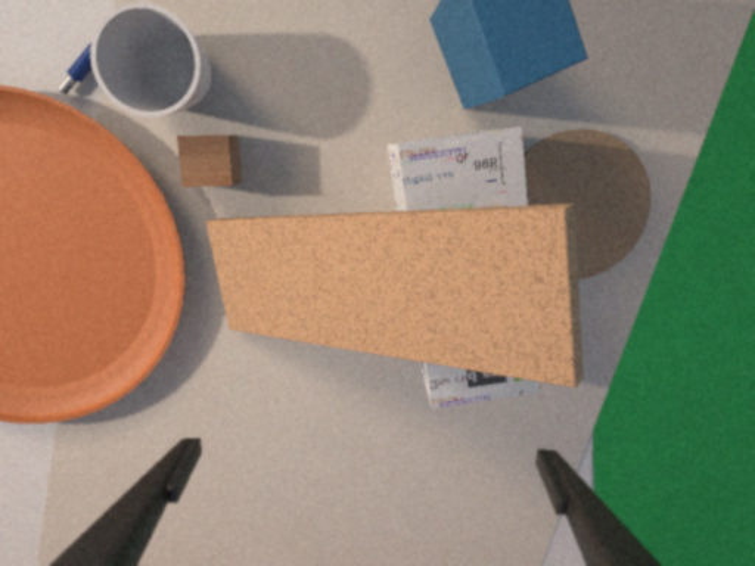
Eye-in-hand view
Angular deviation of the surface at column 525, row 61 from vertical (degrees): 90 degrees
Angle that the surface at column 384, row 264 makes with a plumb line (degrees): 49 degrees
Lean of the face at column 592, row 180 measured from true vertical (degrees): 90 degrees
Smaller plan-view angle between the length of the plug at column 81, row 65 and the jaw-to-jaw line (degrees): 47 degrees
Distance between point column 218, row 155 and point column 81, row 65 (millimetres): 93 mm
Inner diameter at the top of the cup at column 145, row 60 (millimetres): 48 mm
